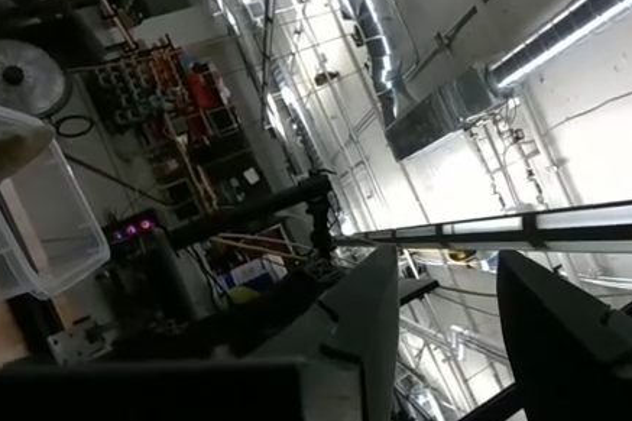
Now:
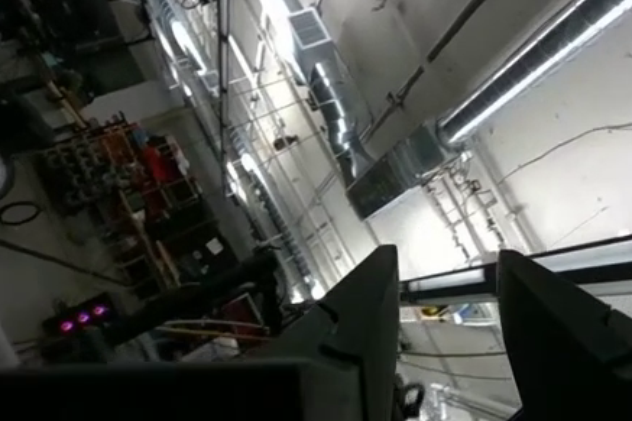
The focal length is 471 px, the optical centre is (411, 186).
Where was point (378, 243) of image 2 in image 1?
[411, 187]
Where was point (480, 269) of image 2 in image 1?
[516, 217]
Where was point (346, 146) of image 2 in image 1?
[388, 85]
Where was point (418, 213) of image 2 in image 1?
[457, 158]
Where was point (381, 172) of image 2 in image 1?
[423, 114]
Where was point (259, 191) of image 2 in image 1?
[296, 126]
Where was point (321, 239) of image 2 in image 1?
[355, 177]
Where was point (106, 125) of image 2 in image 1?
[153, 47]
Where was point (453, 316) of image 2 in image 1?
[480, 263]
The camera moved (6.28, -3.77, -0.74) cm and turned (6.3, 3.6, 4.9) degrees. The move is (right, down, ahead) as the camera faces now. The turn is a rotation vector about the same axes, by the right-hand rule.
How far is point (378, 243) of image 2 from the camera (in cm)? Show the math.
Match in image 1: (411, 187)
Lens distortion: small
Corrected for the turn = (411, 187) rotated by (-6.3, -3.6, -4.9) degrees = (384, 240)
Shift in x = 384 - 378 = 6 px, too small to triangulate
Estimated depth ~ 424.1 cm
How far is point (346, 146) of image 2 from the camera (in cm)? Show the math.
Match in image 1: (388, 85)
Lens distortion: small
Corrected for the turn = (388, 85) rotated by (-6.3, -3.6, -4.9) degrees = (353, 141)
Shift in x = 353 - 346 = 7 px, too small to triangulate
Estimated depth ~ 361.1 cm
